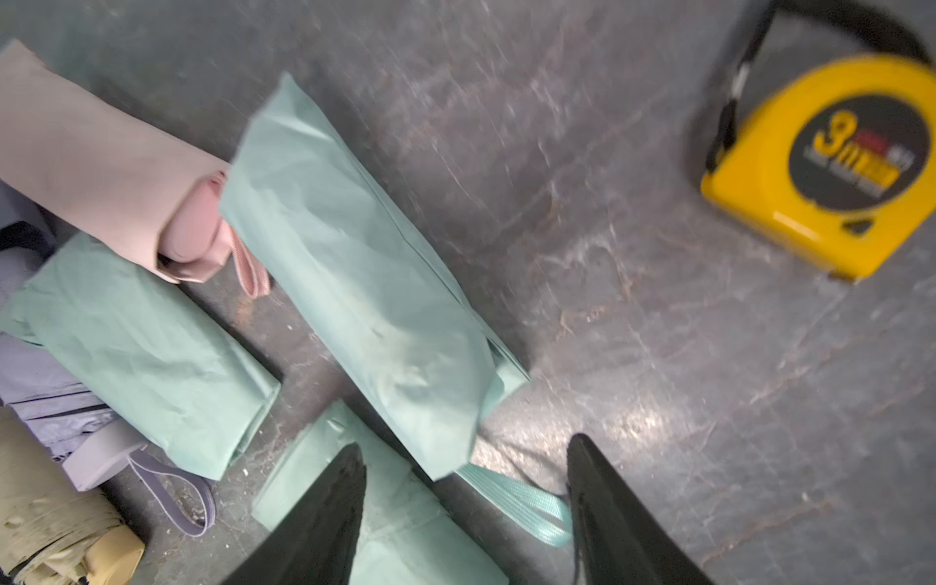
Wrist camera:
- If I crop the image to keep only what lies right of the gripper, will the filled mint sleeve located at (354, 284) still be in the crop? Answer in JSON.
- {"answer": "no"}
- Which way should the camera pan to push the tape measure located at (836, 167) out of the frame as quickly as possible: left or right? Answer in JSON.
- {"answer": "left"}
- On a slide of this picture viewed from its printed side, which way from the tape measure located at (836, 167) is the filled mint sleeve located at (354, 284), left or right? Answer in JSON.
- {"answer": "left"}
